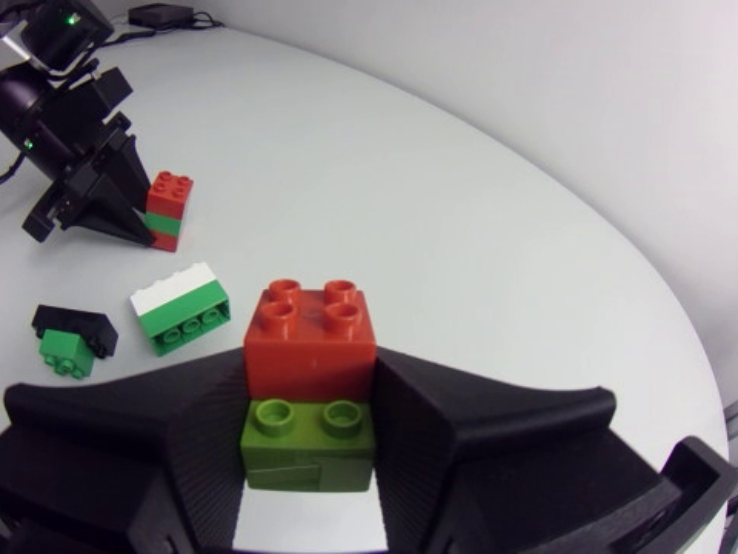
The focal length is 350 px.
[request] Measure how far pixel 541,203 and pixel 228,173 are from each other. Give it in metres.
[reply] about 0.451 metres
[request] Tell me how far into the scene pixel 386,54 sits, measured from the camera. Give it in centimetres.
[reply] about 61.2 centimetres
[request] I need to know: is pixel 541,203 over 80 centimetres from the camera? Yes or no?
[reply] no
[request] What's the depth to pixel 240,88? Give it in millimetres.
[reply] about 487 millimetres
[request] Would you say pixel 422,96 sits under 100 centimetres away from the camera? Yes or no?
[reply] yes
